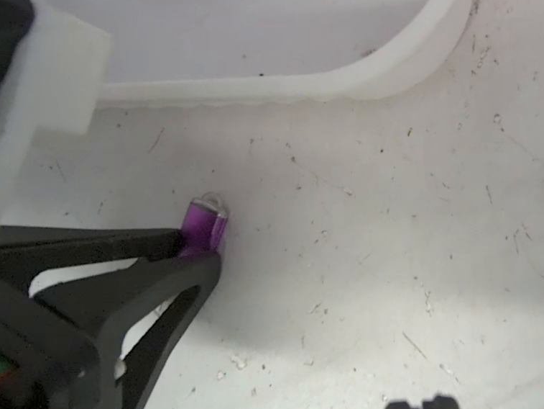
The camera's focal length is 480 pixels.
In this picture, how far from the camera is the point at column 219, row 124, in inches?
9.0 inches
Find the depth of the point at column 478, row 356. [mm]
171 millimetres
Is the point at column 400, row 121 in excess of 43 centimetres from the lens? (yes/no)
no
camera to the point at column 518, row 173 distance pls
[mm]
163 millimetres
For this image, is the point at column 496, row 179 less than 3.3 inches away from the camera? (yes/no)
no
